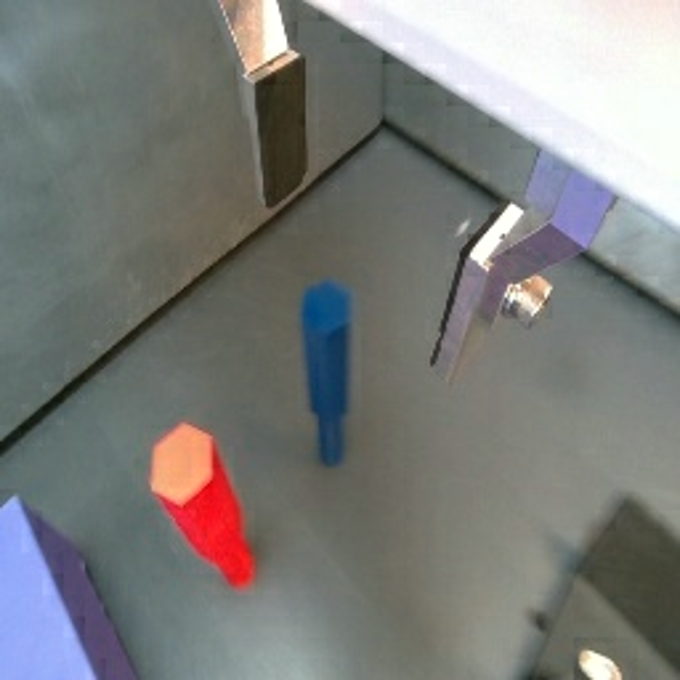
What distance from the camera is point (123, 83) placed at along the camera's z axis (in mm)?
280

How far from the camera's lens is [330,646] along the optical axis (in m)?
0.20

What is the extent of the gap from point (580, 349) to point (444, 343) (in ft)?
0.67

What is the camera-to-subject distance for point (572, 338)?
288 millimetres

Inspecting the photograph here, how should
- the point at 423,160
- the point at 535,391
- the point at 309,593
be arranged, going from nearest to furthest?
the point at 309,593
the point at 535,391
the point at 423,160

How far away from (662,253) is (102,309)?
0.39m

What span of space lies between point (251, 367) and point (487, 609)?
17.6 cm

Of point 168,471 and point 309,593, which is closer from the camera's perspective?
point 168,471

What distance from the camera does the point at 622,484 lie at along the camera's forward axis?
0.24 metres

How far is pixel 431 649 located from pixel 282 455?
11.1cm

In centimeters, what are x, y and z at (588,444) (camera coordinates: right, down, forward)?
(15.6, 4.7, 25.1)

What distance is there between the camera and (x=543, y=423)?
0.847 feet

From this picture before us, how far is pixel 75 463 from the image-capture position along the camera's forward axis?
250 millimetres

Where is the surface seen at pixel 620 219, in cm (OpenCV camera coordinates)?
(21.5, -6.9, 30.7)

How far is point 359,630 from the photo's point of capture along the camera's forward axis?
0.678ft

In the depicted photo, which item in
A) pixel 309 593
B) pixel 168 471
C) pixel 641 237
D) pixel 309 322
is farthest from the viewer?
pixel 641 237

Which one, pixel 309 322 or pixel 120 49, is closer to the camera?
pixel 309 322

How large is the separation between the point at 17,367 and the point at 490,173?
36.5 centimetres

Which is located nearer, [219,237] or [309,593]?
[309,593]

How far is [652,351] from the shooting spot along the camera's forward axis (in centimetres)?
28.2

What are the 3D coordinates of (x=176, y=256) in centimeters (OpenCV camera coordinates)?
(-11.3, -4.7, 30.1)

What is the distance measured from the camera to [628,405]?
0.26 metres
